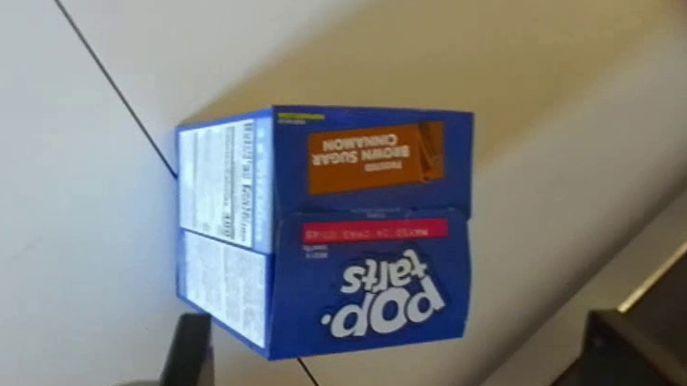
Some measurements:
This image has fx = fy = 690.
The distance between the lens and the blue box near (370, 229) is 26.6 cm.
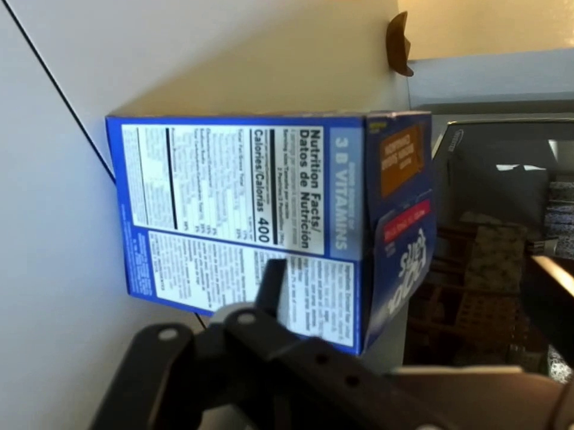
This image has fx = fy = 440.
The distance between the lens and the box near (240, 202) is 18.4 cm.
